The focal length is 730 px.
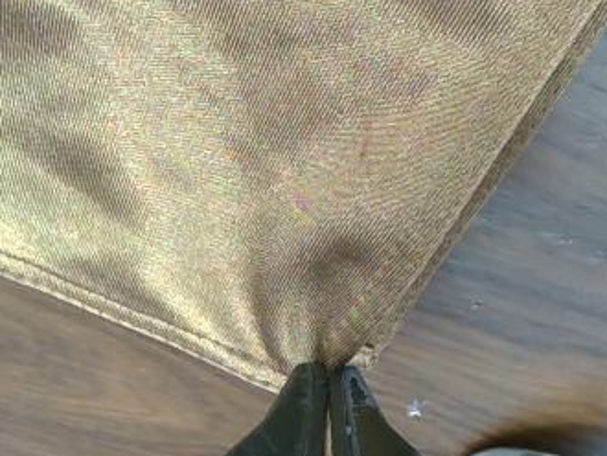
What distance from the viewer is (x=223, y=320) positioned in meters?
0.166

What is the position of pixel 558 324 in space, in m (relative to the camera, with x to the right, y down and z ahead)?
(0.057, 0.021, 0.157)

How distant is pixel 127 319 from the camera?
0.173 meters

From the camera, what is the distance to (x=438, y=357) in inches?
6.69

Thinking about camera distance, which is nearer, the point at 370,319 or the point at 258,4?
the point at 258,4

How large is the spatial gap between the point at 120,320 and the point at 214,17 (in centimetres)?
8.1

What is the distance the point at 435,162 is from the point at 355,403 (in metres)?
0.047

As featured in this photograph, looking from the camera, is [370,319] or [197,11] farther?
[370,319]

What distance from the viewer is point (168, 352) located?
0.599ft

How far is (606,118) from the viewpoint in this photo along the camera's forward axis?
123 mm

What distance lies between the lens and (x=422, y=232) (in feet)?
0.467

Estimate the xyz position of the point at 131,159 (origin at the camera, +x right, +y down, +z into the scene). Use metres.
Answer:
(-0.033, -0.013, 0.144)

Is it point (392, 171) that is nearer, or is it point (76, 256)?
point (392, 171)

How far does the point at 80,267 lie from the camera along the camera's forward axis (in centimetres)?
16.4

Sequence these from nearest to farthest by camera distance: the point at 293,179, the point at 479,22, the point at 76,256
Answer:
the point at 479,22 → the point at 293,179 → the point at 76,256

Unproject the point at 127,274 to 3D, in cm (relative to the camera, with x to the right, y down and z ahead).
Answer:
(-3.9, 1.1, 16.3)

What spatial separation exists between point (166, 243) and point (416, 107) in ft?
0.203

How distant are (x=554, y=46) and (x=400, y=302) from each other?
62 millimetres

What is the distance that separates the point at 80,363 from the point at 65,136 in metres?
0.073

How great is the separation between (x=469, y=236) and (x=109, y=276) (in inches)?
3.16

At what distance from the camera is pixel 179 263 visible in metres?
0.158

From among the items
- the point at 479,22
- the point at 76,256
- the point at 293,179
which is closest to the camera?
the point at 479,22

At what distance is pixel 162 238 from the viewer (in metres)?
0.155
